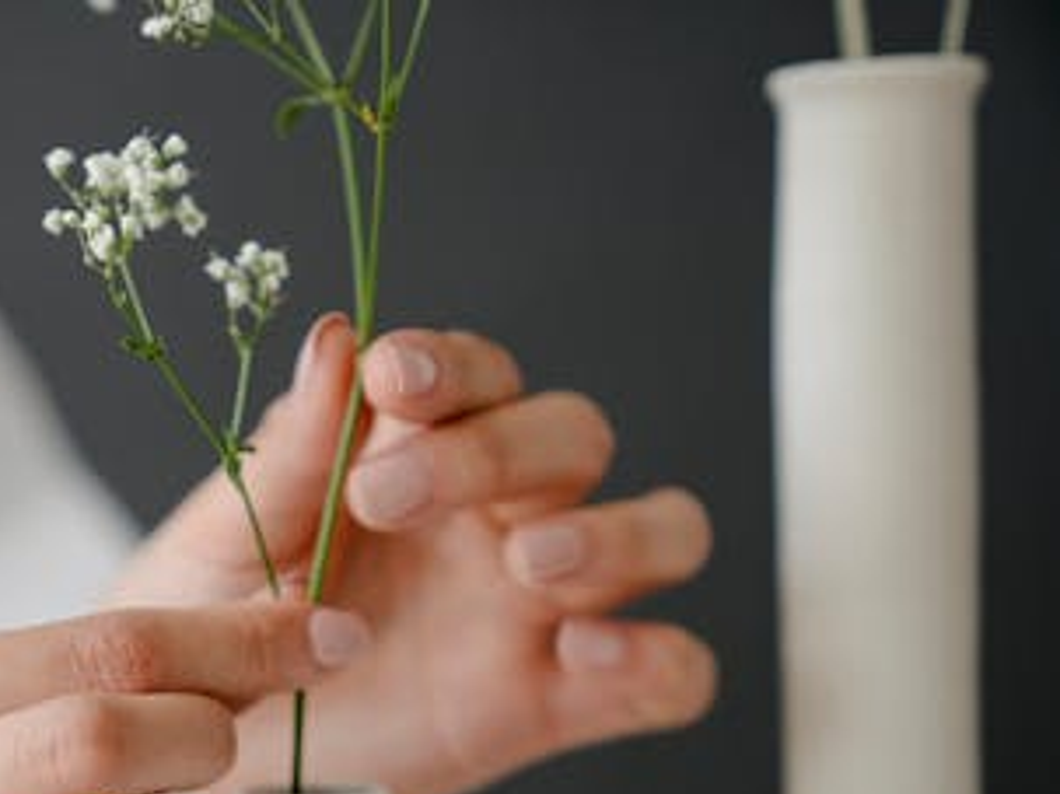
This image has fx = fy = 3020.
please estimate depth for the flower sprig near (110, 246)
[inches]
19.8 in.
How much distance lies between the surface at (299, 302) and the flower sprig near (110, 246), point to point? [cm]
25.5 cm.
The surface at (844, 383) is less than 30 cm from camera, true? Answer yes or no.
No.
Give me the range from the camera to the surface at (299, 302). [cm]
75.3 cm.
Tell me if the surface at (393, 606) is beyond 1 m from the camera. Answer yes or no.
No.
